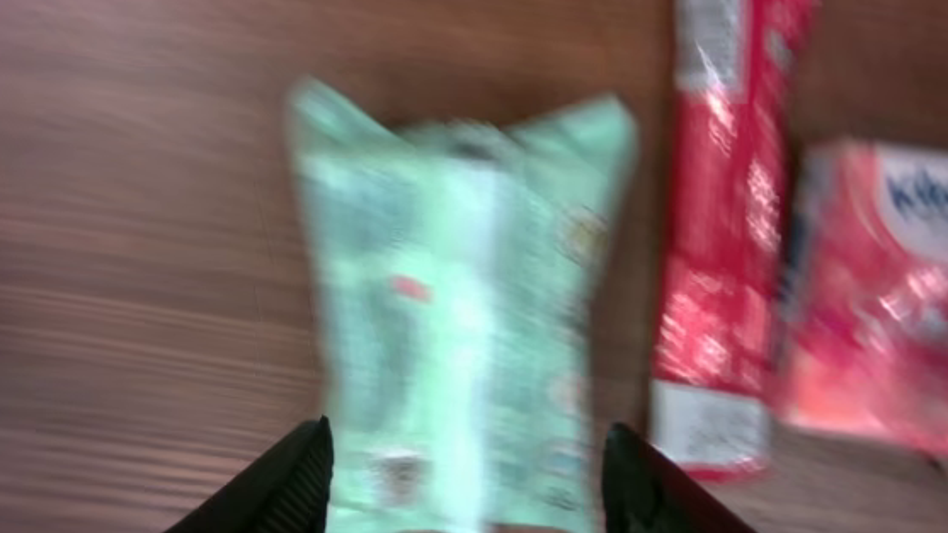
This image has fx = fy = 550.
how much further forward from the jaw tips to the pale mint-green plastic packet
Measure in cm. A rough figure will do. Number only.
5
